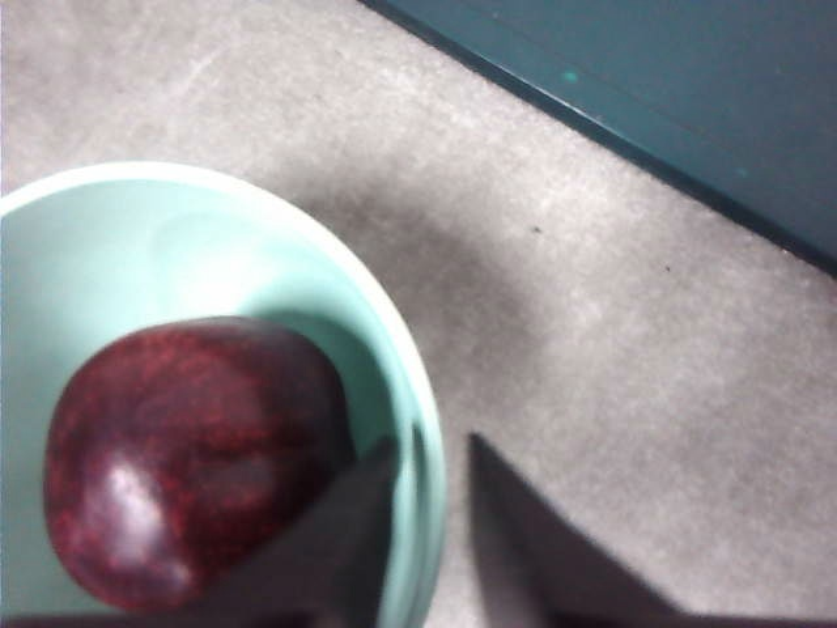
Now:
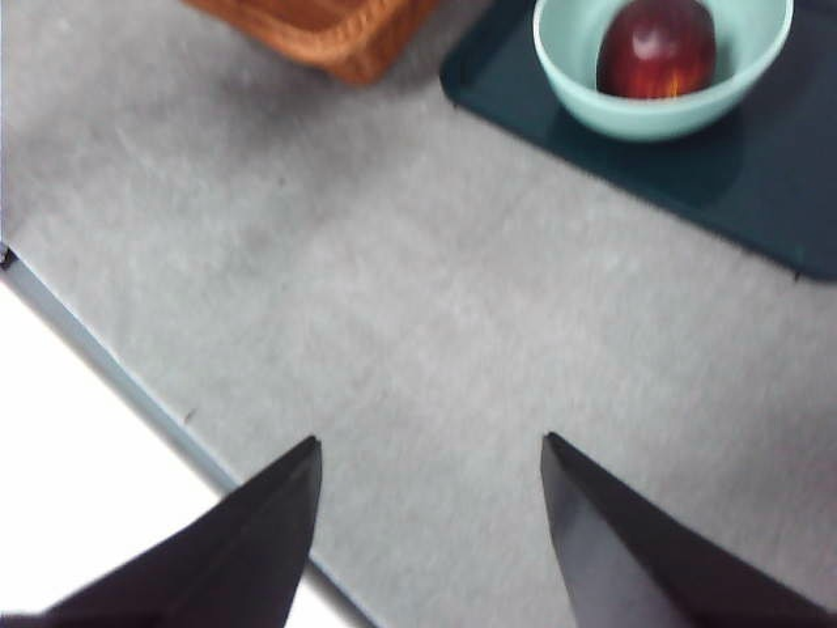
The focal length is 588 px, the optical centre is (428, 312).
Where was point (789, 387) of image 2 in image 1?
out of view
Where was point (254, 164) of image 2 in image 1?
out of view
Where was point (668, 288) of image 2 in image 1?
[703, 375]
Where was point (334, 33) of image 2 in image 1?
out of view
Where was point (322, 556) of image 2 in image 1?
out of view
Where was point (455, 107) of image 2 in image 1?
out of view
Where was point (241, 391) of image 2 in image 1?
out of view
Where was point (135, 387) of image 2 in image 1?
out of view
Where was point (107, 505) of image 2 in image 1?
out of view
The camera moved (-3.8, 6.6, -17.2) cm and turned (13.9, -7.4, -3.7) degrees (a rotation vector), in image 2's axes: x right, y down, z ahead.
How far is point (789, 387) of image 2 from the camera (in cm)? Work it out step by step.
Match in image 1: out of view, so can't triangulate
Estimated depth ≈ 27.0 cm
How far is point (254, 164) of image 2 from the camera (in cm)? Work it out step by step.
Match in image 1: out of view, so can't triangulate
Estimated depth ≈ 39.8 cm
